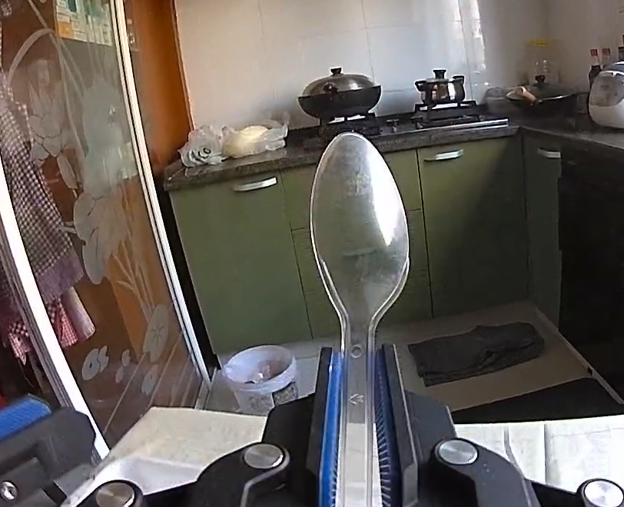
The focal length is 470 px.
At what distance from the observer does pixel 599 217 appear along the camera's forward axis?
1112 millimetres

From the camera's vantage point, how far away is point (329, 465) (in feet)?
0.268

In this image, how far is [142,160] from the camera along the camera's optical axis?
144.9 cm

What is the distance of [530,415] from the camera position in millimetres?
1254

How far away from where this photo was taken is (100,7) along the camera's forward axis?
3.910 feet

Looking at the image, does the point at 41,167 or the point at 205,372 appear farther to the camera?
the point at 205,372

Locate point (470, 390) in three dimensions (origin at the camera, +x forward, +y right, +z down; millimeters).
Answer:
(1454, 517, 454)

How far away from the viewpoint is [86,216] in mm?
1059

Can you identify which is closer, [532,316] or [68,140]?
[68,140]

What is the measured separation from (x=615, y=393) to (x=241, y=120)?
1.812 metres

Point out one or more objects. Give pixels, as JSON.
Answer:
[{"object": "clear plastic spoon", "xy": [360, 220]}]

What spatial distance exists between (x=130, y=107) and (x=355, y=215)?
1.474 m

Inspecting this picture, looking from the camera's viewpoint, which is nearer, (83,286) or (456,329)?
(83,286)

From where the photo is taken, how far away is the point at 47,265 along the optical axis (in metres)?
0.856

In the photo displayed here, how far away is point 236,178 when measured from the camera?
1.588 meters

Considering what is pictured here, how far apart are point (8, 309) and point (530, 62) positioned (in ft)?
7.434

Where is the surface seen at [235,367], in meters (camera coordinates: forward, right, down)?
(1.529, -0.256, 0.376)

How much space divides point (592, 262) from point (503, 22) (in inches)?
51.71
